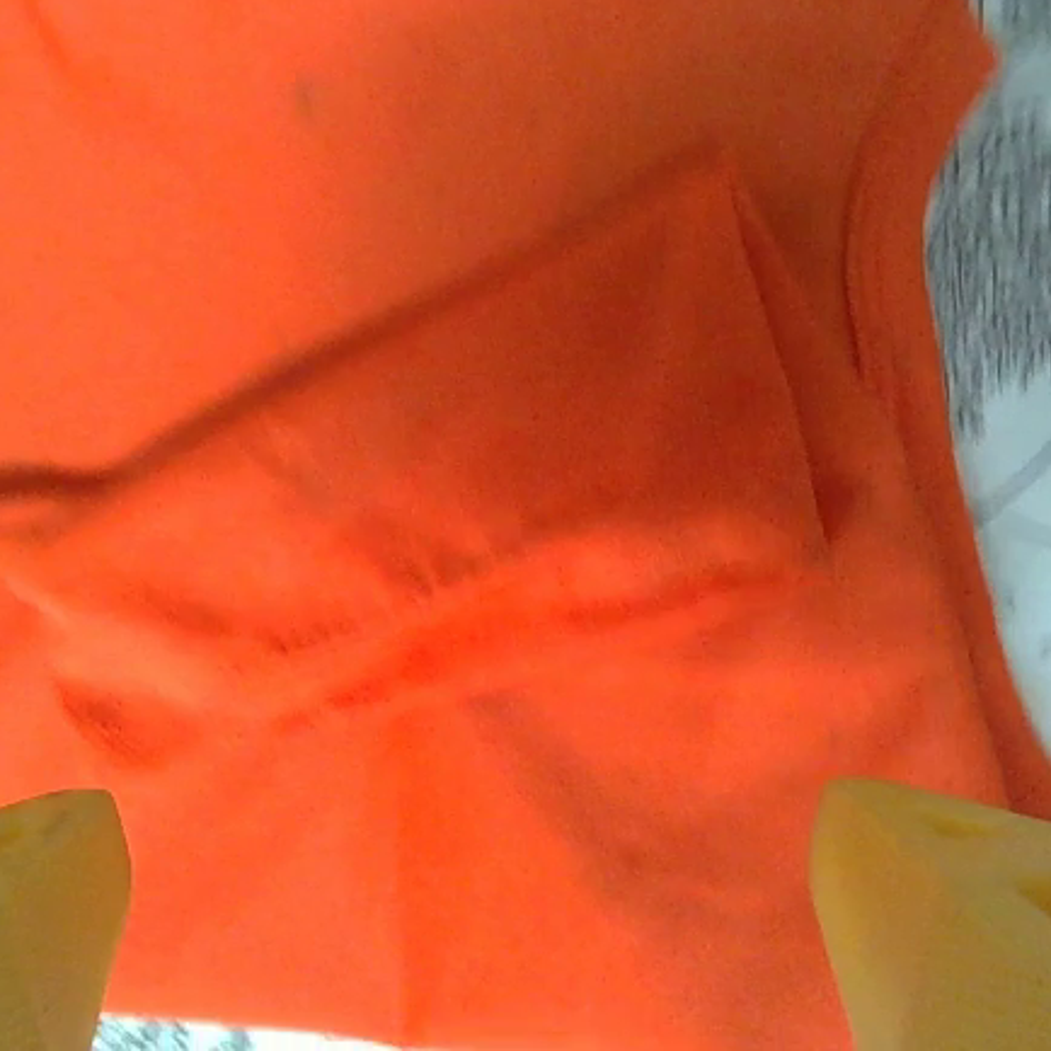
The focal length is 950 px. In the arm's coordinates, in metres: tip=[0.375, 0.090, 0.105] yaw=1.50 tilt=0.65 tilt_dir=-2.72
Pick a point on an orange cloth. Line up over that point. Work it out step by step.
Orange cloth: pixel (308, 366)
Spot straight below the gripper: (620, 716)
Error right in the picture ≈ -0.062 m
Error up in the picture ≈ 0.071 m
Picture right, in the arm's axes = (cos(yaw), sin(yaw)) = (cos(1.50), sin(1.50)) = (0.071, 0.997)
Picture up, in the arm's axes = (-sin(yaw), cos(yaw)) = (-0.997, 0.071)
Move = error right · picture right + error up · picture up = -0.062 · (0.071, 0.997) + 0.071 · (-0.997, 0.071) = (-0.075, -0.057) m
New position = tip + move = (0.375, 0.090) + (-0.075, -0.057) = (0.300, 0.033) m
Length of the move = √((-0.075)² + (-0.057)²) = 0.094 m
Lined up to begin with (within 0.02 m)? 0.094 ≥ 0.02, so no
